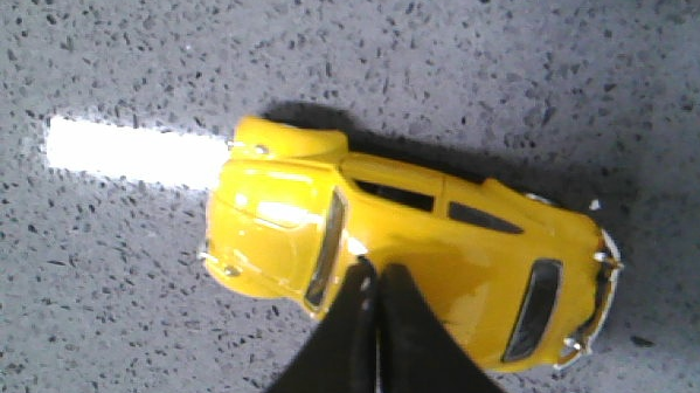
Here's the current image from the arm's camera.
How far away along the pointing direction is the chrome bumpers @ <608, 304> from the gripper fingertips? Give it in millimeters. Number only.
Answer:
24
The chrome bumpers @ <608, 304>, left of the hand or right of it?
Answer:
right
